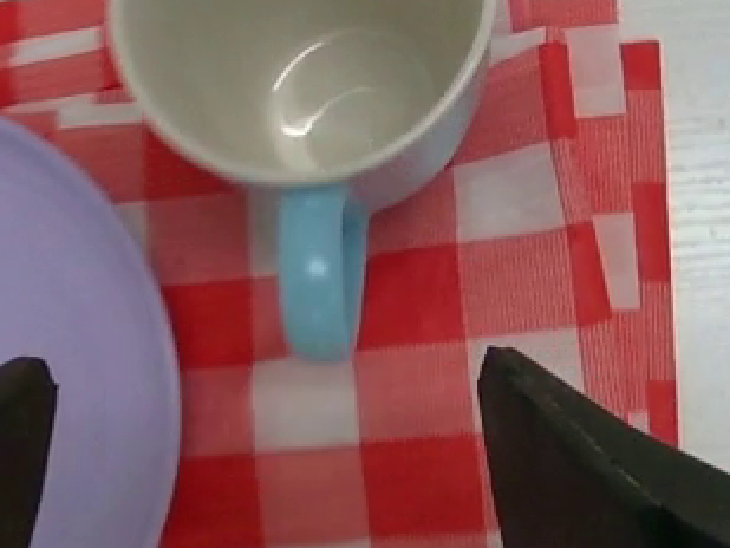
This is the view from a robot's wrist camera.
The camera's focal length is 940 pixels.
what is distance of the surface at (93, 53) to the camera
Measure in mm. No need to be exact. 299
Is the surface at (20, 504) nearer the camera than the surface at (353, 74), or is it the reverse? surface at (20, 504)
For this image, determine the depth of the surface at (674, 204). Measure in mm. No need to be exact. 283
